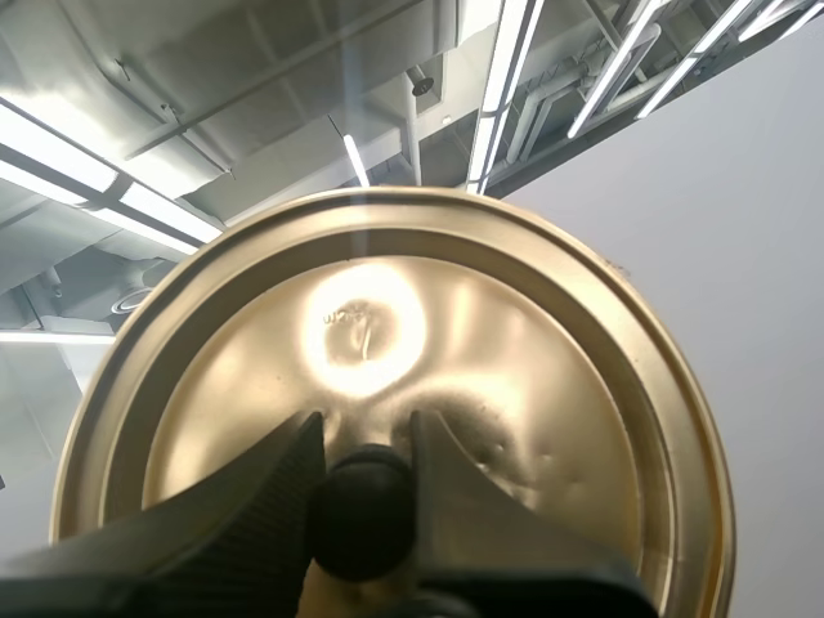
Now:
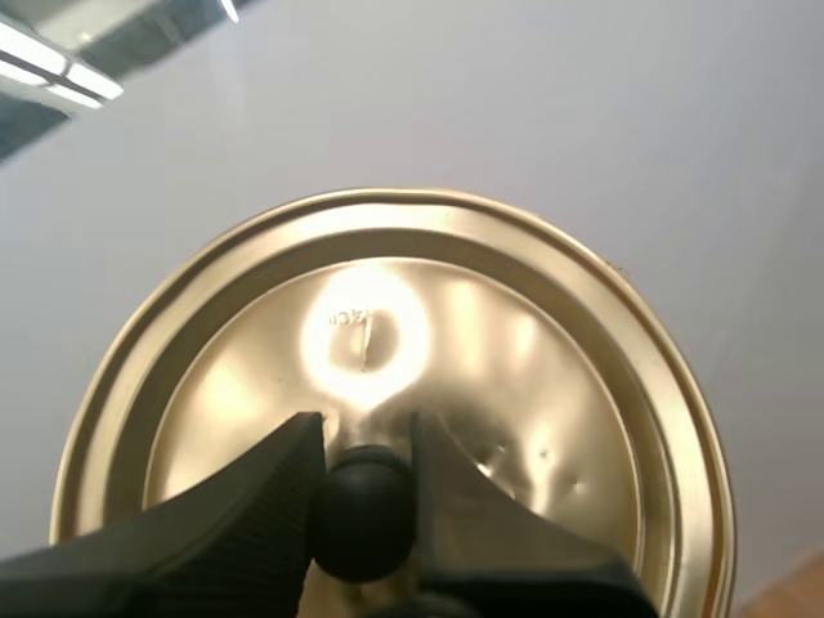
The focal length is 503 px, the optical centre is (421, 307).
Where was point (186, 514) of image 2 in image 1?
on the gripper
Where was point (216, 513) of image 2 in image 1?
on the gripper
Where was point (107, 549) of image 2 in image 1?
on the gripper
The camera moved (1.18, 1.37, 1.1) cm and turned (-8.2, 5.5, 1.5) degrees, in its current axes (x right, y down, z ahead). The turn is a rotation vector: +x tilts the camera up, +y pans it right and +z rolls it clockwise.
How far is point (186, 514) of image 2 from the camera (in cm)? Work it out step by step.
Same point in image 1: it moves with the camera, so can't triangulate
Depth ≈ 7.5 cm
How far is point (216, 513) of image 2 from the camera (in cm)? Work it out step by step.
Same point in image 1: it moves with the camera, so can't triangulate
Depth ≈ 7.5 cm
